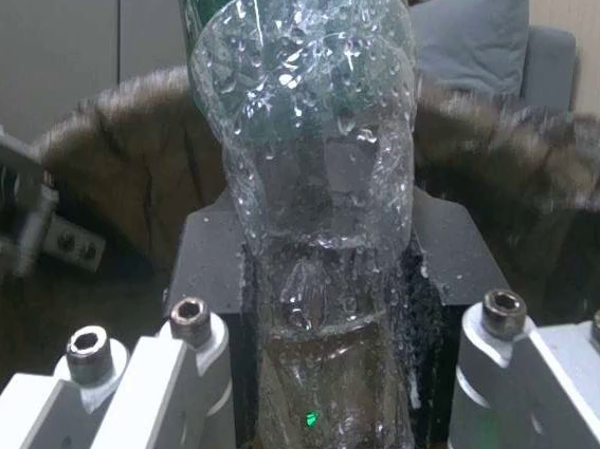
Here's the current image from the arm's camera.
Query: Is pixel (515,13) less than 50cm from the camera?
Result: No.
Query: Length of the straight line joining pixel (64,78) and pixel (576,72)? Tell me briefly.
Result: Around 146.1cm, point to point.
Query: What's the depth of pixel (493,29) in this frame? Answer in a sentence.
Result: It's about 112.8cm away.
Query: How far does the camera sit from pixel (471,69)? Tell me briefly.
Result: About 113.9cm.
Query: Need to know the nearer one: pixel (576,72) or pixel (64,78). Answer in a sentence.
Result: Pixel (576,72) sits closer.
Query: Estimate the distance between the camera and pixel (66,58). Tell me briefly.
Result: Estimated at 161.4cm.
